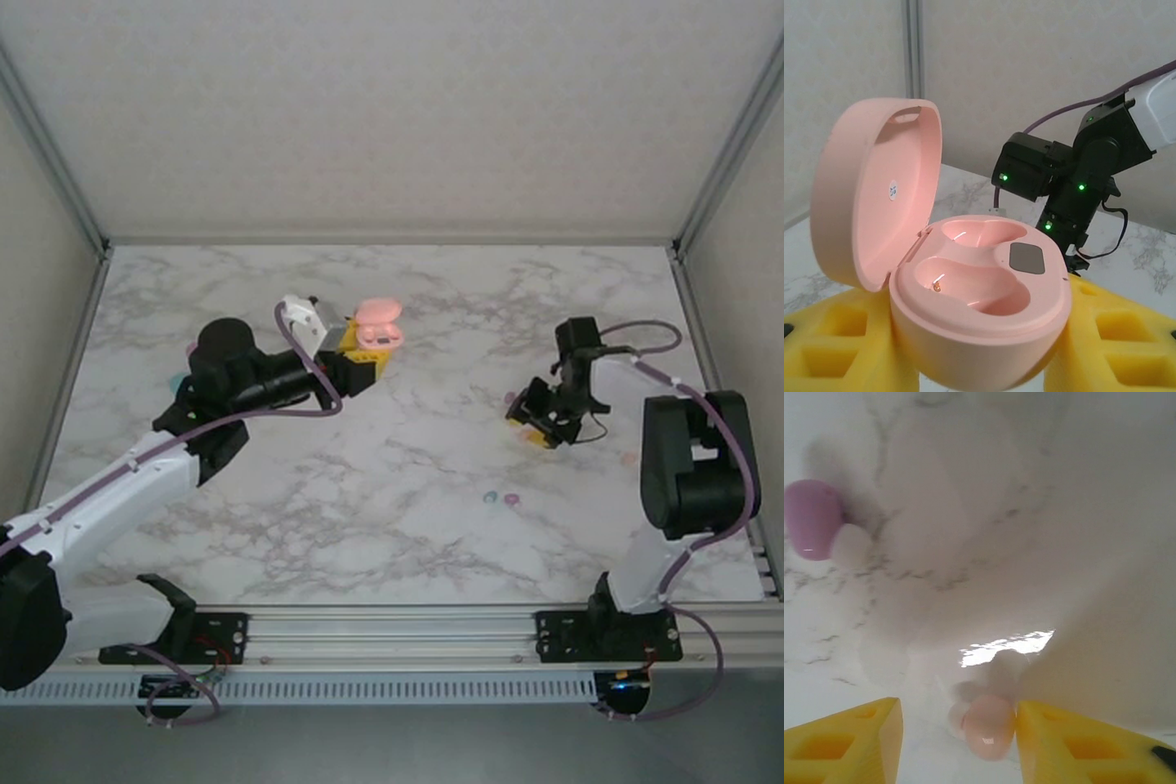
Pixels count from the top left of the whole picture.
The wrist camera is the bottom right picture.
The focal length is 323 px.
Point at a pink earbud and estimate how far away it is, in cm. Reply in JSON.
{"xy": [988, 725], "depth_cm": 9.0}
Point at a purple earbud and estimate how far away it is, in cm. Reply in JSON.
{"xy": [812, 518], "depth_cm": 8.1}
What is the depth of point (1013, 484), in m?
0.070
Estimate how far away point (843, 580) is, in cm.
10.4
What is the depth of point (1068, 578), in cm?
7.5
